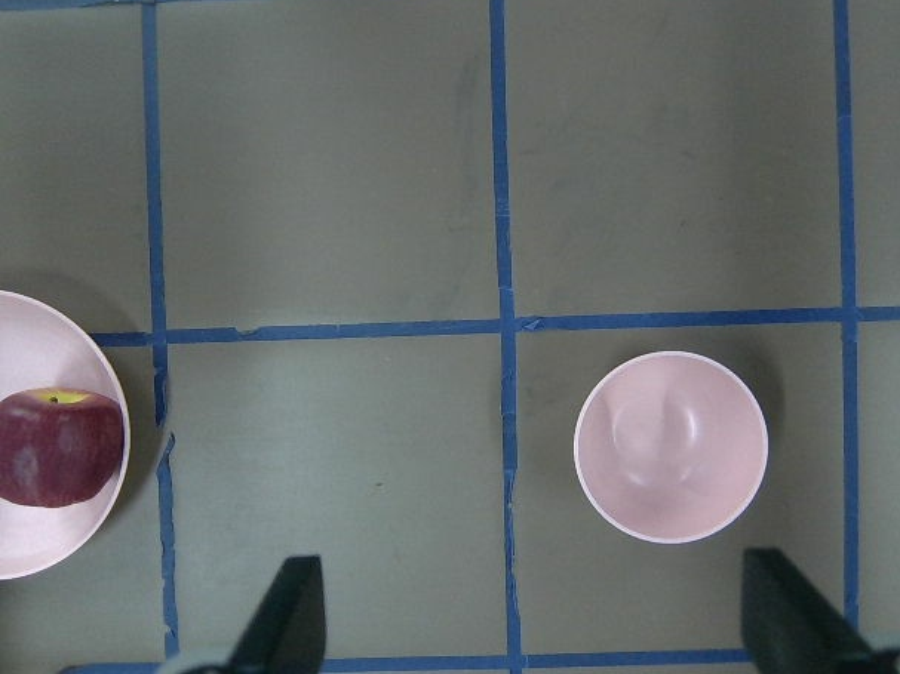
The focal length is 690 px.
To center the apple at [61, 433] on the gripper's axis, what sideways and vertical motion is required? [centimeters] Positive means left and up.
+26.2, -3.5
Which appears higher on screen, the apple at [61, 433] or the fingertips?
the apple at [61, 433]
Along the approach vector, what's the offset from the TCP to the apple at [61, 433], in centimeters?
24.3
